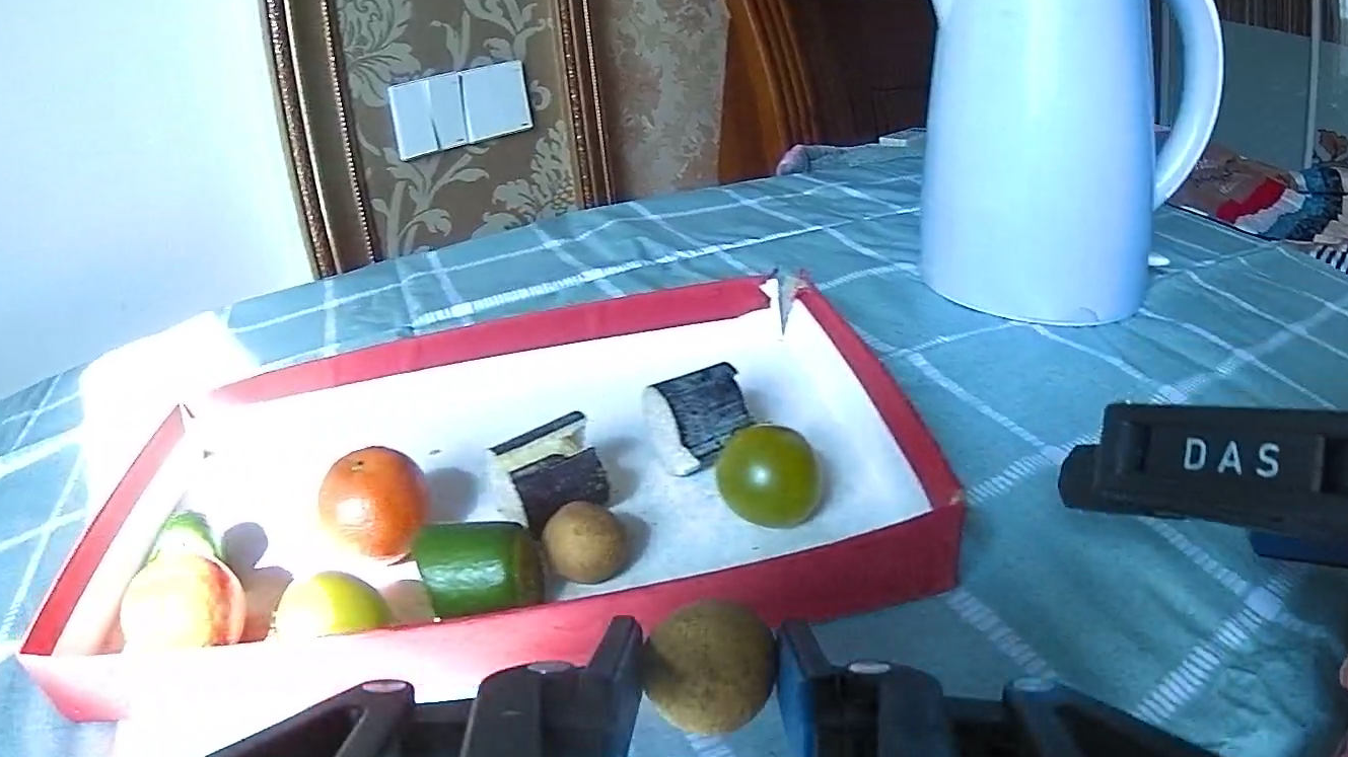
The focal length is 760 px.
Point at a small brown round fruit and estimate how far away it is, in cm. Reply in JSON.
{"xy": [711, 665], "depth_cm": 13.4}
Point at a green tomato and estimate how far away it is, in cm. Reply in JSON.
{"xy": [767, 475], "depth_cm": 24.0}
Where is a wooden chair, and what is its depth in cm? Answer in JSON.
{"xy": [812, 30], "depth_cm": 102.5}
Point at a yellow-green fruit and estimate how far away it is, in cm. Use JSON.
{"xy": [333, 605], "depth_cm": 19.2}
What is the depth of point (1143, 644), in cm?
19.6
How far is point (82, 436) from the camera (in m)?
0.37
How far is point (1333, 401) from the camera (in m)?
0.30
